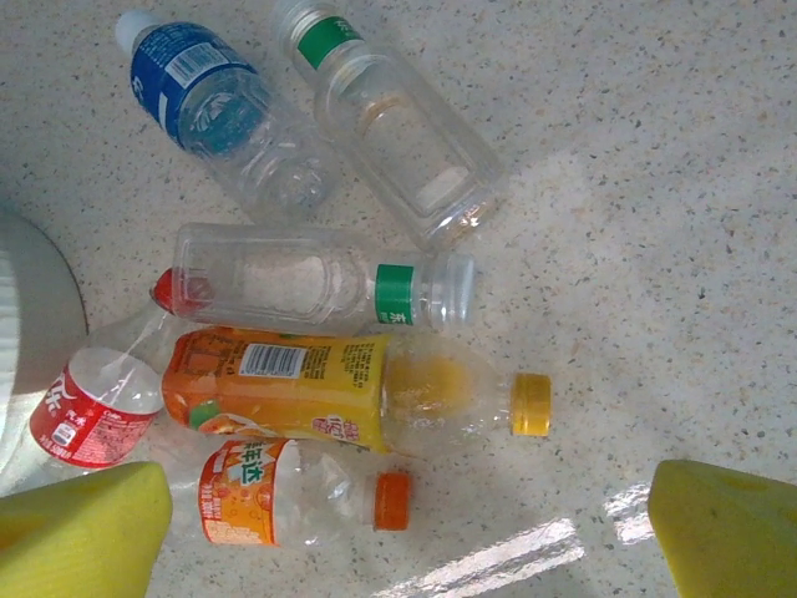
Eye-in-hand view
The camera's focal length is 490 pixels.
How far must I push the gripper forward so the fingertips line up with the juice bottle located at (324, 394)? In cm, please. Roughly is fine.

13 centimetres

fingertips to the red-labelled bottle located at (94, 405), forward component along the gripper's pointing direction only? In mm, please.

152 millimetres

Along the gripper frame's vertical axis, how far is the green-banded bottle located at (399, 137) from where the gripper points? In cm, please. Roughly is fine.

4 centimetres up

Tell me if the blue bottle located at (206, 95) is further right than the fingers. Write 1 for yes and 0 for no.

0

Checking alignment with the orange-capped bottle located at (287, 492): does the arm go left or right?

Left

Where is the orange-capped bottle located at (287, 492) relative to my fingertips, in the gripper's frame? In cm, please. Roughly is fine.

6 centimetres to the left, 13 centimetres down and 12 centimetres forward

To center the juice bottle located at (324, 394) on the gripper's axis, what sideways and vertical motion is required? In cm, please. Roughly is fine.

4 centimetres to the left and 7 centimetres down

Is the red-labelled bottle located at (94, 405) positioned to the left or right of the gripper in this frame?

Left

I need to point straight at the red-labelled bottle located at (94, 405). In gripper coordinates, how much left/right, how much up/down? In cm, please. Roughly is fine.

18 centimetres to the left and 10 centimetres down

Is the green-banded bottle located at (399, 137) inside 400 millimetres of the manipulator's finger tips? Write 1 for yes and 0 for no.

1

